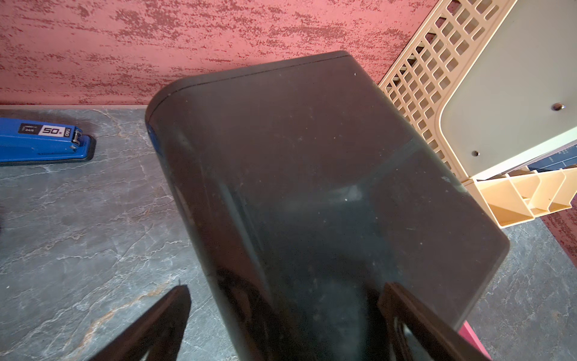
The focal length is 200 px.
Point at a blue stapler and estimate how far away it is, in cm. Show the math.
Location: (55, 140)
Opposite edges: (47, 123), (47, 163)
Span in pixels = 163 - 123 = 40 px
Real span ≈ 4.8 cm
Depth = focal length * real span / span in pixels = 200 * 4.8 / 40 = 24.0 cm
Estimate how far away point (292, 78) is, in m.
0.158
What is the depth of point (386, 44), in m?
0.366
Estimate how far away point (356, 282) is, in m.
0.099
